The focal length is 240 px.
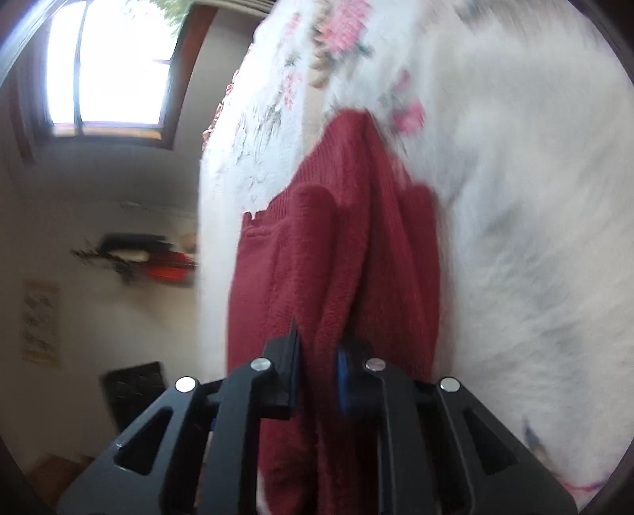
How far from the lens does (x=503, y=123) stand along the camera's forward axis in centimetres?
8.9

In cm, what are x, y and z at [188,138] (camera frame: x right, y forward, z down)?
(-116.5, 174.8, -108.0)

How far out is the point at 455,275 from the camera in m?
0.123

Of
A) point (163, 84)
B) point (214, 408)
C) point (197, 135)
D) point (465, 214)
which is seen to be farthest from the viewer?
point (197, 135)

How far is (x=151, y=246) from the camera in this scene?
183.8 cm

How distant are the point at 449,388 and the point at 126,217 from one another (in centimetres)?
301.3

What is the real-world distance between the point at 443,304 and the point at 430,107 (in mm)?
134

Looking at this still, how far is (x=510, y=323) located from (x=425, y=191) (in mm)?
93

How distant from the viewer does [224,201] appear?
0.737 m

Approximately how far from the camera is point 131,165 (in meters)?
1.735

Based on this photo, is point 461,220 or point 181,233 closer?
point 461,220

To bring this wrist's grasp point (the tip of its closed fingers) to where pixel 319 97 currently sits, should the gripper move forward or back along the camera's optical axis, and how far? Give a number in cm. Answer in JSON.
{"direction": "forward", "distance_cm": 15.2}

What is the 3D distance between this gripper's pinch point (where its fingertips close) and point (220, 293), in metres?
0.620

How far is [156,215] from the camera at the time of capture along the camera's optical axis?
2336mm

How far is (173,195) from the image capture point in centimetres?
233.5

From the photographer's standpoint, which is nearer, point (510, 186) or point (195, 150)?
point (510, 186)

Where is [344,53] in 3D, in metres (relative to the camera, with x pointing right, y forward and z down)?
(0.035, 0.228, -0.266)

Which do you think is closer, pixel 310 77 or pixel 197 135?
pixel 310 77

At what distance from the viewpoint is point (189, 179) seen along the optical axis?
221.2 cm

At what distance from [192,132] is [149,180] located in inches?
30.95

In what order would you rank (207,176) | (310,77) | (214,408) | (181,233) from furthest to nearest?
(181,233) → (207,176) → (310,77) → (214,408)

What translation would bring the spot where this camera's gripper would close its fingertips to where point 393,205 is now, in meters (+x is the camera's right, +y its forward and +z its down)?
(0.043, 0.007, -0.068)

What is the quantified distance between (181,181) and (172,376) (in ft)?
6.738

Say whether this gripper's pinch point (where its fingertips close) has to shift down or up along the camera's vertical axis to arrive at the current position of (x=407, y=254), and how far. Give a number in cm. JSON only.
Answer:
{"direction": "up", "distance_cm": 3.9}

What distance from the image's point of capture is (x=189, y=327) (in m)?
2.230

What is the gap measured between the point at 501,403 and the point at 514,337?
1.54 inches

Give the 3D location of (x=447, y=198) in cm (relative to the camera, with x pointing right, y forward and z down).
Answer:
(7.9, 12.9, -3.6)
